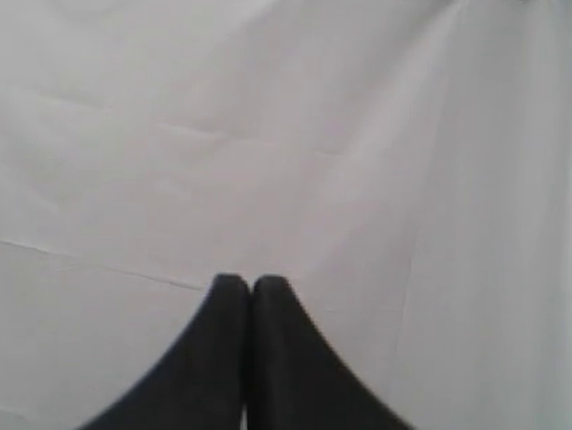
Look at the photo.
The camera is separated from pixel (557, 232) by 1147mm.
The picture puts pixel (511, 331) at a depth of 1128mm.
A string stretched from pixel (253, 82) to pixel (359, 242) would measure 332mm.
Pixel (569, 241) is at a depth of 1140mm.
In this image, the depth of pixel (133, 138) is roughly 1164mm.
